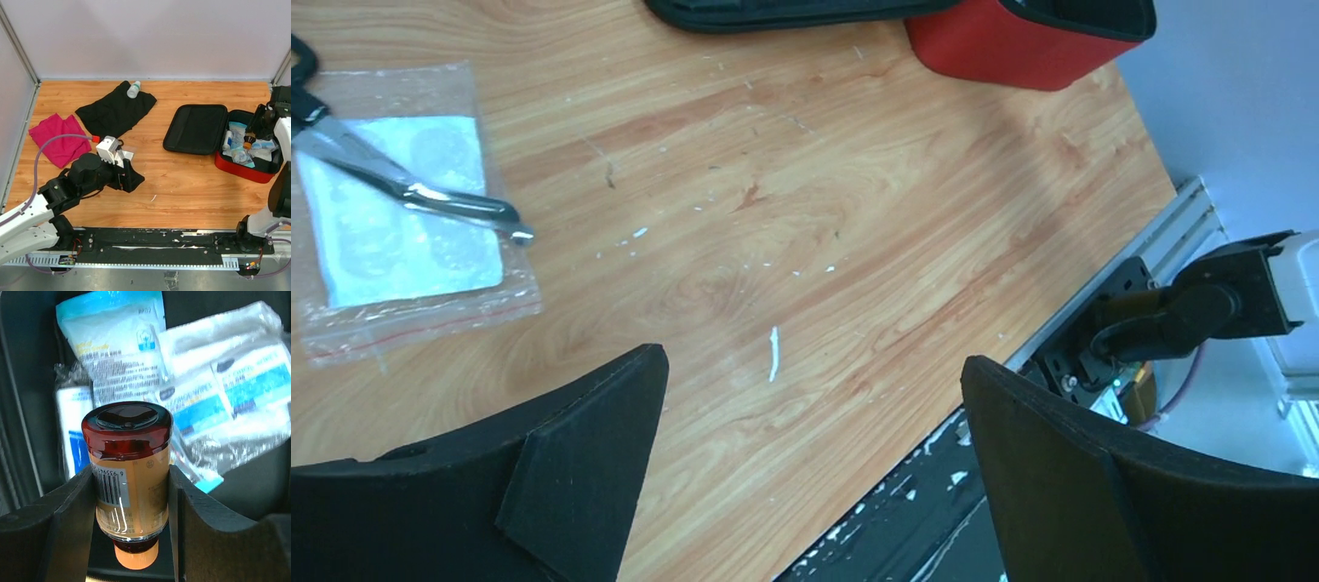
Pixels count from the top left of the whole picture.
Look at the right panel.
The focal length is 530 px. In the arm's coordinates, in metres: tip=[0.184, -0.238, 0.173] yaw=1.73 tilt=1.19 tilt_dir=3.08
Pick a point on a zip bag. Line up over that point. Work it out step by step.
Zip bag: pixel (400, 231)
Spot straight below the gripper: (672, 395)
Gap right in the image ≈ -0.134 m
Gap up in the image ≈ 0.066 m
Image right, in the arm's axes = (cos(yaw), sin(yaw)) = (cos(1.73), sin(1.73)) = (-0.159, 0.987)
Image up, in the arm's axes = (-sin(yaw), cos(yaw)) = (-0.987, -0.159)
Move = gap right * image right + gap up * image up = -0.134 * (-0.159, 0.987) + 0.066 * (-0.987, -0.159) = (-0.044, -0.143) m
New position = tip + move = (0.184, -0.238) + (-0.044, -0.143) = (0.140, -0.381) m
Length of the move = sqrt((-0.044)^2 + (-0.143)^2) = 0.150 m
Already lined up (within 0.02 m)? 0.150 >= 0.02, so no
